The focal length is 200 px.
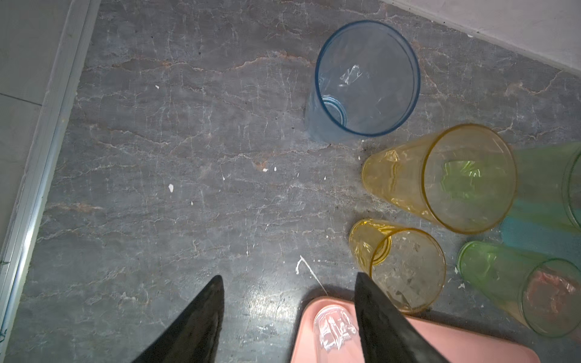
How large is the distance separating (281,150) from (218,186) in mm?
101

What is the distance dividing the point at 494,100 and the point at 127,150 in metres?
0.544

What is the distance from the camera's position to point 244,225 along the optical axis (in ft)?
0.938

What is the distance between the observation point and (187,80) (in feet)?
0.915

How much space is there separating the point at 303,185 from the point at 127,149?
0.799 feet

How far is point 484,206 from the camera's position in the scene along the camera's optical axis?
17.5 centimetres

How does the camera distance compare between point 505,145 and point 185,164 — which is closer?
point 505,145

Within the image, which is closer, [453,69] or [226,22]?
[226,22]

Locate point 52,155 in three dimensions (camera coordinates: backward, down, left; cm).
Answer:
(-26.8, -2.0, 31.4)

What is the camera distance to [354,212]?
29.8 cm

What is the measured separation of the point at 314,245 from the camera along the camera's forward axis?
29.4 centimetres

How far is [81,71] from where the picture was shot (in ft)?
0.886

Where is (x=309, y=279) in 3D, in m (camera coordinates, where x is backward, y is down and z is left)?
(-0.293, 0.144, -0.028)

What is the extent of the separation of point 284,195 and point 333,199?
7.1 cm

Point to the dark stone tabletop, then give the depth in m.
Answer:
(157, 188), 0.277 m

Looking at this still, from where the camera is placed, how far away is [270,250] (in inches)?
11.37

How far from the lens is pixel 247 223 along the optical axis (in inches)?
11.27

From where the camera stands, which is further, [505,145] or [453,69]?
[453,69]
